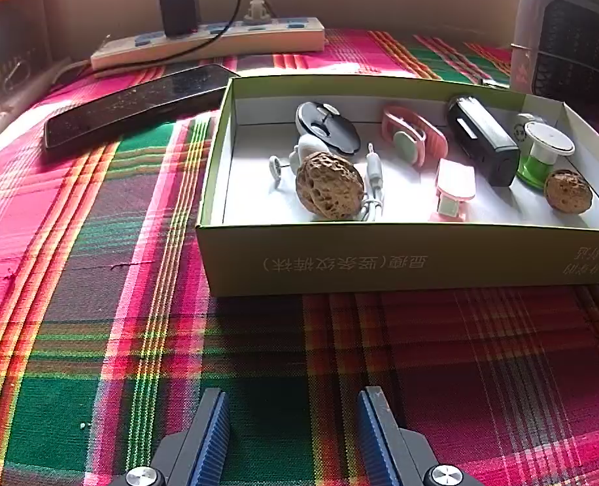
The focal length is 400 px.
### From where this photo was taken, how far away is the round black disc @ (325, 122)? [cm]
22.0 centimetres

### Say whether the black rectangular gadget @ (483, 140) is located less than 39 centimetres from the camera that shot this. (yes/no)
yes

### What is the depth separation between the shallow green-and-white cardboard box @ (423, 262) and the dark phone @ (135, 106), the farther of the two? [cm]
13.0 centimetres

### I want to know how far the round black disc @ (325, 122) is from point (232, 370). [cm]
14.7 centimetres

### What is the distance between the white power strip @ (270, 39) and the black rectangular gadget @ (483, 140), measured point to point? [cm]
27.0 centimetres

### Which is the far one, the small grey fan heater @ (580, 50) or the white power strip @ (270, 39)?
the white power strip

